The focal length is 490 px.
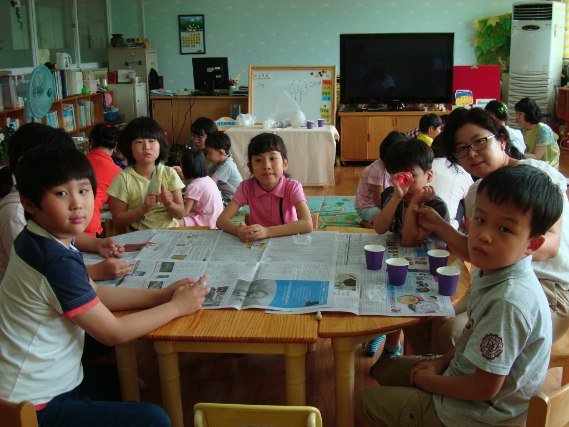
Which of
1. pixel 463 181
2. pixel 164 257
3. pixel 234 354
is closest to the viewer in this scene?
pixel 164 257

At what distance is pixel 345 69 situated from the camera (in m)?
6.24

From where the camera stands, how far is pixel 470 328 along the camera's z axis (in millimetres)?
1192

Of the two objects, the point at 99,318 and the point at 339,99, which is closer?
the point at 99,318

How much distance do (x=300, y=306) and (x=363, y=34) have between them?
5.46 m

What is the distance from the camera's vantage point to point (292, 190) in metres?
2.18

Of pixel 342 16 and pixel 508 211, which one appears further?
pixel 342 16

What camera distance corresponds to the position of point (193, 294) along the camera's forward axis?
53.0 inches

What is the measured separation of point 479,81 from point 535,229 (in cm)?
562

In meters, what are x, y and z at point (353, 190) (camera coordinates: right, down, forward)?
(0.73, -0.24, 5.19)

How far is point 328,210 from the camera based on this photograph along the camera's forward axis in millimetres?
4434

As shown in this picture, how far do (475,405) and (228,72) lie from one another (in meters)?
6.78

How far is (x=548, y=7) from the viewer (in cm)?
659

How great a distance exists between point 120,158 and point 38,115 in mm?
721

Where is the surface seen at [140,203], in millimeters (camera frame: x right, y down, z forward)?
(-700, -50, 2383)

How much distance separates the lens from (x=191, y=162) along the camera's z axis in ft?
9.06

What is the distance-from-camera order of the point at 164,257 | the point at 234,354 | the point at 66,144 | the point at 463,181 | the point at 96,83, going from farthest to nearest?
the point at 96,83 → the point at 463,181 → the point at 234,354 → the point at 164,257 → the point at 66,144

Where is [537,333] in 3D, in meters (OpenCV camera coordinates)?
(0.55, 0.26, 1.06)

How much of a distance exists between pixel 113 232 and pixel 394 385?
60.4 inches

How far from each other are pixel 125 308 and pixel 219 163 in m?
2.36

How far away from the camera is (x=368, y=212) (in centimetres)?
320

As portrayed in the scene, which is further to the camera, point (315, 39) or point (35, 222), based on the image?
point (315, 39)

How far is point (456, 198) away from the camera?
2.62 m
